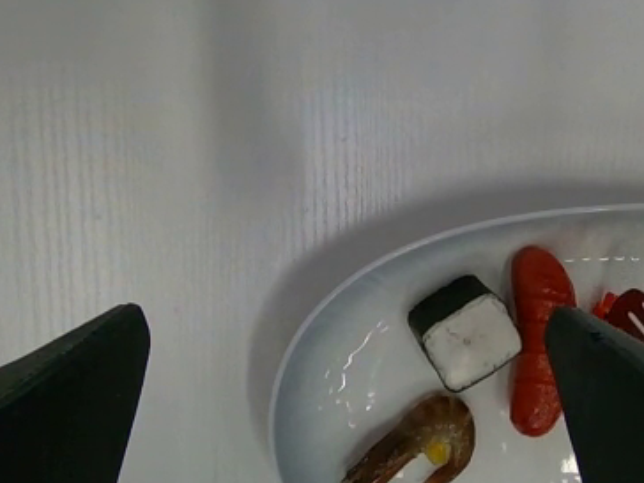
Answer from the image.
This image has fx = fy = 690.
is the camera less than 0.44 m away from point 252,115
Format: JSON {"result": true}
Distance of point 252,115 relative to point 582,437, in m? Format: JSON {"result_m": 0.212}
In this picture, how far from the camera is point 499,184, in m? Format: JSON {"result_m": 0.326}
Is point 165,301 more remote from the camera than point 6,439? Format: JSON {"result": true}
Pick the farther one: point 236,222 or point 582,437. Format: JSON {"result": "point 236,222"}
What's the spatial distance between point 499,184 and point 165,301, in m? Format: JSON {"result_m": 0.165}
